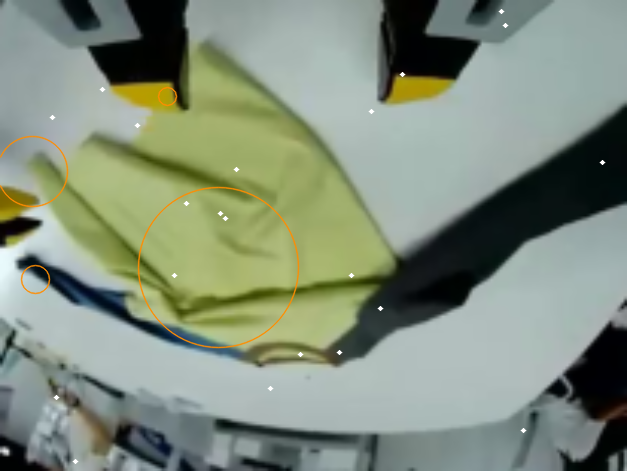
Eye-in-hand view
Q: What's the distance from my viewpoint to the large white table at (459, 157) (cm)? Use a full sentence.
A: From the viewpoint of this photo, the large white table at (459, 157) is 15.9 cm away.
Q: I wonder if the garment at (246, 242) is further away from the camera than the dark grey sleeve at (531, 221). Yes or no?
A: Yes.
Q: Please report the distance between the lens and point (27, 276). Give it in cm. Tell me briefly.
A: Point (27, 276) lies at roughly 37.9 cm from the camera.
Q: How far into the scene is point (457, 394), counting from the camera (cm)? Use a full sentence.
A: In this image, the depth of point (457, 394) is roughly 46.7 cm.
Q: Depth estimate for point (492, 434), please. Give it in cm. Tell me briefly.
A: The depth of point (492, 434) is 169.7 cm.
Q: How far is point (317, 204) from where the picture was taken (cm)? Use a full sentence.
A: From where the picture was taken, point (317, 204) is about 19.5 cm away.
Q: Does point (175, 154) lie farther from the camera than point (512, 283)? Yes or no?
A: No.
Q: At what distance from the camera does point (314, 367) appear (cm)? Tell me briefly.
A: Looking through the camera, point (314, 367) is about 40.7 cm away.
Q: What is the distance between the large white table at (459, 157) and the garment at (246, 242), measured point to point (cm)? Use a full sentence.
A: The real-world distance between the large white table at (459, 157) and the garment at (246, 242) is approximately 16.2 cm.
